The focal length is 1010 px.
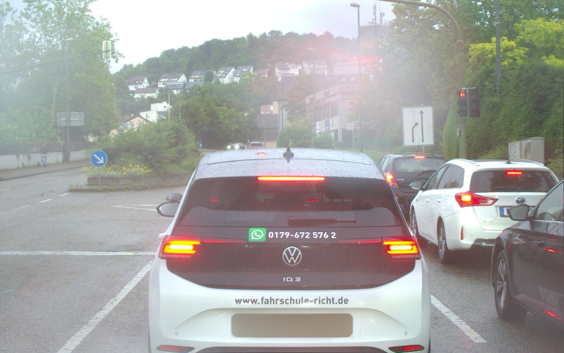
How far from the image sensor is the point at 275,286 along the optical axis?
5.81m

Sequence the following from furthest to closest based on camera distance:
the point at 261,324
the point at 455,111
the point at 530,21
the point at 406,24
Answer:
the point at 406,24 → the point at 530,21 → the point at 455,111 → the point at 261,324

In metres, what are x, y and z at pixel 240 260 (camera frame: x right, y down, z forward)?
(-0.23, 0.50, 5.82)

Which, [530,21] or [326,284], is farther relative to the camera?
[530,21]

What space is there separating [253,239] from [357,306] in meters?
0.71

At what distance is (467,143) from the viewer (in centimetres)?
3379

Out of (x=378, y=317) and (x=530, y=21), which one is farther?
(x=530, y=21)

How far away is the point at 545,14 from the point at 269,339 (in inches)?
1986

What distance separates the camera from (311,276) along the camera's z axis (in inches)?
226

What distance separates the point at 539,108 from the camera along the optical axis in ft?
95.0

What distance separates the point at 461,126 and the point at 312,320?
3019cm

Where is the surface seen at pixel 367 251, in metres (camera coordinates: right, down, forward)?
(0.50, 0.46, 5.85)

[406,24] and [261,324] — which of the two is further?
[406,24]

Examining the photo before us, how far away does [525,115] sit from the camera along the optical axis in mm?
29959

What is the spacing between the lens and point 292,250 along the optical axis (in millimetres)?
5843

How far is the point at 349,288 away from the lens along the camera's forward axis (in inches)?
226

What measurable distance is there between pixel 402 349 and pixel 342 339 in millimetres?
386

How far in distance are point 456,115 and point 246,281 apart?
1471 inches

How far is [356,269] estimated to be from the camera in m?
5.77

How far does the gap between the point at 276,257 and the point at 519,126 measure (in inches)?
1003

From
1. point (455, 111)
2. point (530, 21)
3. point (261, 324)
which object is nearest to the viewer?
point (261, 324)

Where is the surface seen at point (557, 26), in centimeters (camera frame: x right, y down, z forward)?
(1335, -697, 4837)

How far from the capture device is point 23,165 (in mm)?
63764
